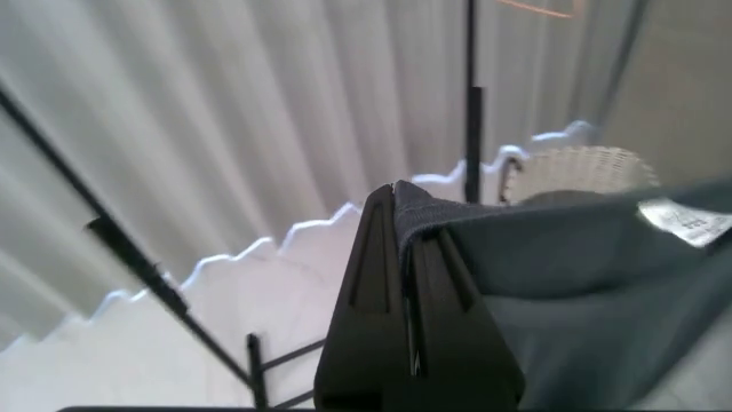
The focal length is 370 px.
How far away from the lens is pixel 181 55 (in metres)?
1.047

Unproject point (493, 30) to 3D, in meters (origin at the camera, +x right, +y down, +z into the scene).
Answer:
(0.461, -0.640, 1.319)

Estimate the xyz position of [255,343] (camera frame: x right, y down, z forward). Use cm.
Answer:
(-36.4, 44.9, 123.2)

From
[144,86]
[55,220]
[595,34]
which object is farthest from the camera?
[595,34]

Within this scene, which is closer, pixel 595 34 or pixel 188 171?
pixel 188 171

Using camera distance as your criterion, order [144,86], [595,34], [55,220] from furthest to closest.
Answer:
[595,34], [55,220], [144,86]

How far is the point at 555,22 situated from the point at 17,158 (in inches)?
72.32

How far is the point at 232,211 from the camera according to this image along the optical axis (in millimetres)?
1435

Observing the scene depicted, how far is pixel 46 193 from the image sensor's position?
115.2 cm

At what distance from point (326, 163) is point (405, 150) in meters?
0.318

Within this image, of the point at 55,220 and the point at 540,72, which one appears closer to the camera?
the point at 55,220

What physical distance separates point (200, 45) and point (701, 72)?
1554 mm

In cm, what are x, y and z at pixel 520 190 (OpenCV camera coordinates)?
(42.9, -5.1, 101.8)

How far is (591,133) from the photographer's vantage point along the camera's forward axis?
5.469ft

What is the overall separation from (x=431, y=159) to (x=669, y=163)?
87.2cm

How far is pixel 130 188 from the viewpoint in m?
1.233

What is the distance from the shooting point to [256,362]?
1179 mm

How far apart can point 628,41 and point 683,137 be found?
1.405ft

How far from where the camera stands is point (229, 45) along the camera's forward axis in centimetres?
108.1

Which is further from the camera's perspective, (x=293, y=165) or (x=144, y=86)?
(x=293, y=165)

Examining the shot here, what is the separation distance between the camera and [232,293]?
142.7 cm

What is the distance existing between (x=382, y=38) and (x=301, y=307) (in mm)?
962

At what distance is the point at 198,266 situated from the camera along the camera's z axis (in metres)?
1.531
